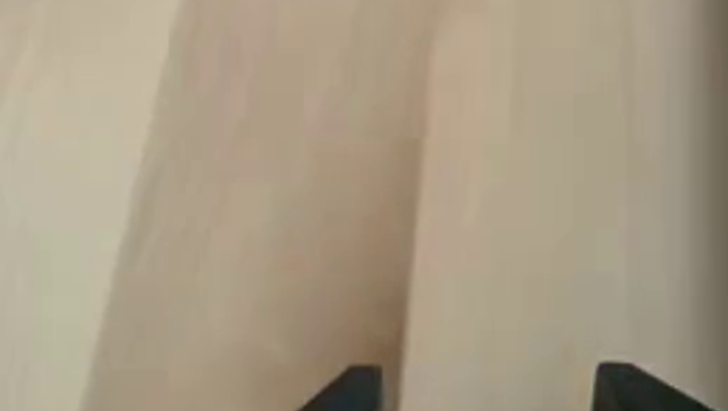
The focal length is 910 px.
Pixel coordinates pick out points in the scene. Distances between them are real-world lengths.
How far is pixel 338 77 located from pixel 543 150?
1.43 inches

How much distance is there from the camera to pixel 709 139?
0.134 metres

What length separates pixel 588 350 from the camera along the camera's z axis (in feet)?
0.403

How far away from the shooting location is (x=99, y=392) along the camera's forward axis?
0.438ft

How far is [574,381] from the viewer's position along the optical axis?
12.1 centimetres

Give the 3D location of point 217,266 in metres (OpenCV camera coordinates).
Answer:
(-0.022, 0.009, 0.139)

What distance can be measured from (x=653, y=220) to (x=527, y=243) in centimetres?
1.8

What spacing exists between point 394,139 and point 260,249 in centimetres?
2.7

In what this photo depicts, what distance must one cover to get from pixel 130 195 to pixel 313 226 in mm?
32

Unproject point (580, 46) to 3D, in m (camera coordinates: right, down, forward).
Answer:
(0.035, -0.025, 0.145)

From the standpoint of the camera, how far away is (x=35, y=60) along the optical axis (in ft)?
0.540

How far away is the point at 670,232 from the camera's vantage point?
0.420 ft

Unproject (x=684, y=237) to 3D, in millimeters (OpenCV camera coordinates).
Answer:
(46, 5, 127)

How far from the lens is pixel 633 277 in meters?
0.126

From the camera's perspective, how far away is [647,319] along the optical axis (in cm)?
12.3

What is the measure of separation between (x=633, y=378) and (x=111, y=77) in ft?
0.343

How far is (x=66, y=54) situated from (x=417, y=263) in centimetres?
7.6

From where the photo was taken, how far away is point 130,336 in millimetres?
137
